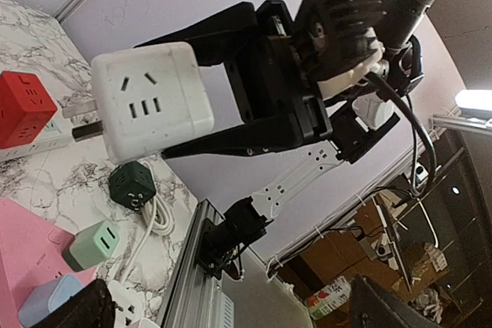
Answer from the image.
If a second camera were placed far out along the first camera's view direction, facing back at it, which object would it see as more distant, the green charger at <132, 187> or the white charger at <150, 102>?
Answer: The white charger
Viewing this photo on a small screen that starts at the top and scrolls down, which of the green charger at <132, 187> or the white charger at <150, 102> comes into view first?
Answer: The white charger
Would the red cube at <18, 106> need a longer hook than the white charger at <150, 102> to pull it in to the camera?
Answer: Yes
If the red cube at <18, 106> and the green charger at <132, 187> were slid sideways until both sat on one line of sight from the camera, which would be hidden behind the other, the red cube at <18, 106> or the green charger at <132, 187>?
Answer: The green charger
When packing items in order from the camera's right side to its left side, would the gripper be packed after the green charger at <132, 187>?
Answer: No
If every pixel's y is replaced by the image height minus y, which side of the green charger at <132, 187> does the red cube at <18, 106> land on, right or left?
Answer: Left
